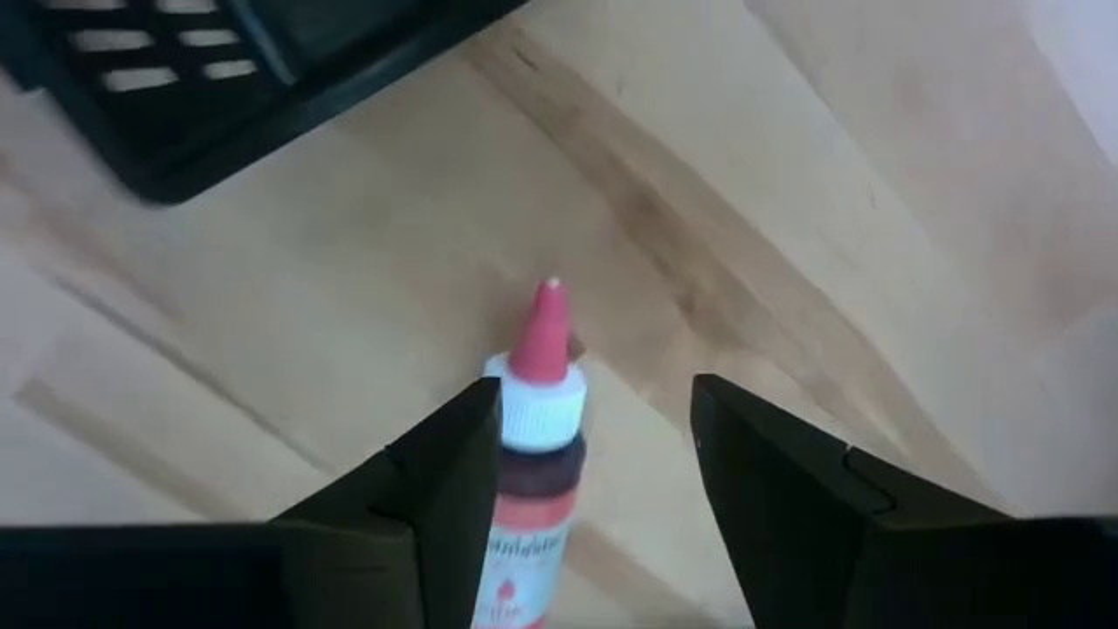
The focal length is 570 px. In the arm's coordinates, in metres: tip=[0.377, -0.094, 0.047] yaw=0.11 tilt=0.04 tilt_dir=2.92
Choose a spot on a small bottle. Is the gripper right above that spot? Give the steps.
Small bottle: pixel (542, 378)
Spot straight below the gripper: (601, 310)
Gap right in the image ≈ -0.016 m
Gap up in the image ≈ -0.010 m
Image right, in the arm's axes = (cos(yaw), sin(yaw)) = (cos(0.11), sin(0.11)) = (0.994, 0.110)
Image up, in the arm's axes = (-sin(yaw), cos(yaw)) = (-0.110, 0.994)
Move = gap right × image right + gap up × image up = -0.016 × (0.994, 0.110) + (-0.010) × (-0.110, 0.994) = (-0.015, -0.012) m
Goal = tip + move = (0.377, -0.094) + (-0.015, -0.012) = (0.362, -0.106) m
Length of the move = √((-0.015)² + (-0.012)²) = 0.019 m
Lined up (within 0.02 m)? 0.019 < 0.02, so yes
